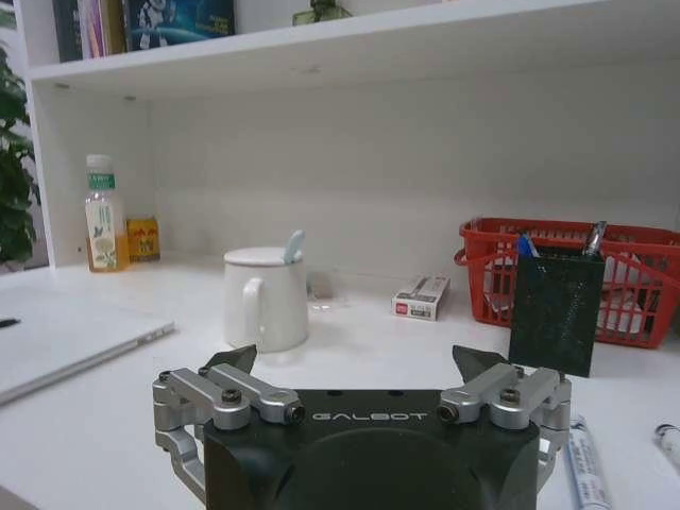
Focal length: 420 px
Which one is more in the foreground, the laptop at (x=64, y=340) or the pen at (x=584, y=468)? the pen
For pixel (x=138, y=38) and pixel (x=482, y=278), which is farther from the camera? pixel (x=138, y=38)
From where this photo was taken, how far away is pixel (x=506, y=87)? ~59.9 centimetres
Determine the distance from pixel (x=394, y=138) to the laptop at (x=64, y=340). ~53.8 centimetres
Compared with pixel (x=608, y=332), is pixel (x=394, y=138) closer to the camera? no
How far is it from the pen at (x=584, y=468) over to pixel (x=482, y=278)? ~27.2 centimetres
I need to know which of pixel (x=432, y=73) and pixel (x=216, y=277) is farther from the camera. pixel (x=216, y=277)
